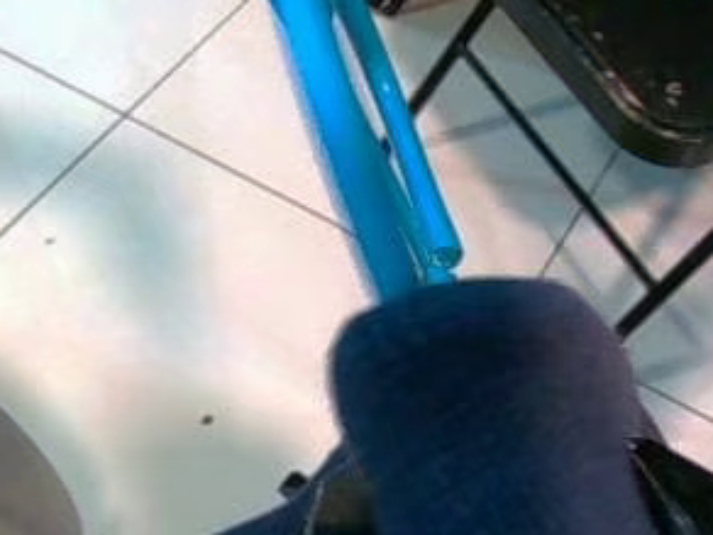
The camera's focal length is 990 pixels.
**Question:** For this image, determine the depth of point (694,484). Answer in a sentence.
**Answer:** Point (694,484) lies at roughly 8.4 centimeters from the camera.

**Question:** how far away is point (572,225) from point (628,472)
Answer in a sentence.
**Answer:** The vector from point (628,472) to point (572,225) has a length of 107.5 centimeters.

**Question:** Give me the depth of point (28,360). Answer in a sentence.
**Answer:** The picture puts point (28,360) at a depth of 95.2 centimeters.

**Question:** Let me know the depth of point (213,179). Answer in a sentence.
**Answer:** In this image, the depth of point (213,179) is roughly 112.5 centimeters.

